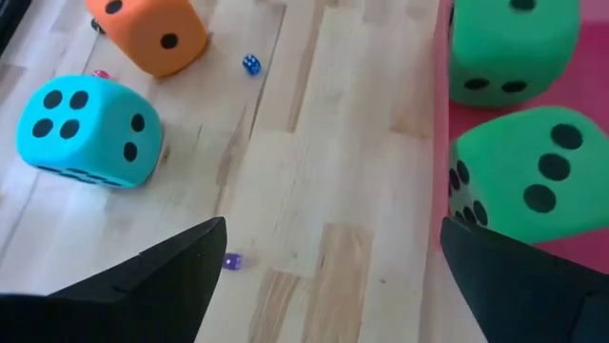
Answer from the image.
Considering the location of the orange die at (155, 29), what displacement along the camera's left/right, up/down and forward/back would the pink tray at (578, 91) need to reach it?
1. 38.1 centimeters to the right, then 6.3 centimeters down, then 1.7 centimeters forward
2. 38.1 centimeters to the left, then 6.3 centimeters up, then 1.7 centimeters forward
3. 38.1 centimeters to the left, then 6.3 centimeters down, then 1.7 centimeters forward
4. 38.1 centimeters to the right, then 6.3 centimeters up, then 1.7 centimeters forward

2.

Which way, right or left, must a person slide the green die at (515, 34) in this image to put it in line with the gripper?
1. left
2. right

1.

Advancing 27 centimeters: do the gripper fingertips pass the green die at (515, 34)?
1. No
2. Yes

2.

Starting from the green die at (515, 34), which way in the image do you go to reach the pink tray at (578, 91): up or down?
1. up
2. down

2.

